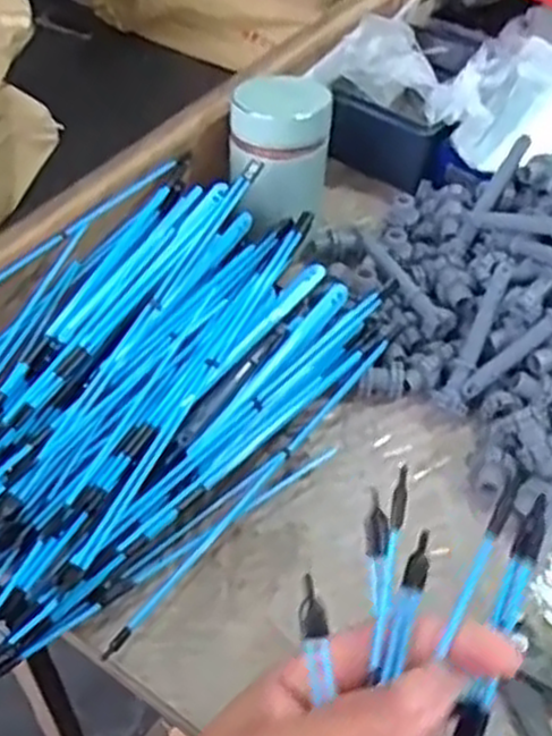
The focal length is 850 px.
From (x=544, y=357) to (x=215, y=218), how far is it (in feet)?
0.676

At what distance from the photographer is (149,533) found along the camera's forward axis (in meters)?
0.428

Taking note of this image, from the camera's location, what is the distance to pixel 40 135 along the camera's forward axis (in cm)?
172.9

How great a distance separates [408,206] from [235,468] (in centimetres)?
25.3

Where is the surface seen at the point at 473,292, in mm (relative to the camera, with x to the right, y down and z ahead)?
(121, -47, 542)

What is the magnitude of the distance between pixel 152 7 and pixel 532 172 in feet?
6.319

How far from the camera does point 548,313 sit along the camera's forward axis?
505 millimetres

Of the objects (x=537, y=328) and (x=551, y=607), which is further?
(x=537, y=328)

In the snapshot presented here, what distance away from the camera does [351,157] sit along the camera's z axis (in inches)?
27.21

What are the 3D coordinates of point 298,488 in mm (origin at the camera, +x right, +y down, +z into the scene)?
(12, 68, 482)

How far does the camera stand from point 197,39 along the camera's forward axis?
7.953ft

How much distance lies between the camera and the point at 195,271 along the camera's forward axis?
49.2 centimetres

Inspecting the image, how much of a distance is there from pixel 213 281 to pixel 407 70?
0.827ft

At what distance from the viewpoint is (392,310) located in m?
0.549

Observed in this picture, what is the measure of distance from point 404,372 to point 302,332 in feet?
0.229

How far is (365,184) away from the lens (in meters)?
0.706

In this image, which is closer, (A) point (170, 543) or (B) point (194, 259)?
(A) point (170, 543)

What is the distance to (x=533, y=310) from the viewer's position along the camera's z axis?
1.678 ft

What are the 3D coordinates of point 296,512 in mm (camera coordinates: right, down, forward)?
(10, 81, 476)

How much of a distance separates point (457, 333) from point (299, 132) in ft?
0.540

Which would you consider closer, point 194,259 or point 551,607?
point 551,607
